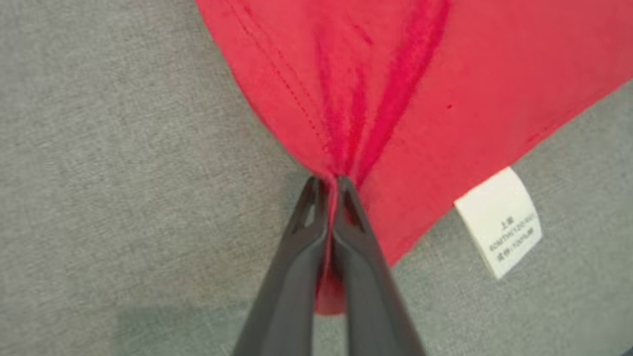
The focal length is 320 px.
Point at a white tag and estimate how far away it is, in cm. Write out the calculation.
Location: (495, 206)
Edges: (481, 183), (523, 256)
Apparent span = √((523 - 481)² + (256 - 183)²) = 84 px
True span ≈ 3.1 cm
Distance from the camera = focal length · true span / apparent span = 320 · 3.1 / 84 = 11.8 cm
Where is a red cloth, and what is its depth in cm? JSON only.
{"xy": [471, 59], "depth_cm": 15.0}
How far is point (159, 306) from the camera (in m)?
0.139
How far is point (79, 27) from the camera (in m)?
0.145
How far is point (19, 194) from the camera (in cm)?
13.5
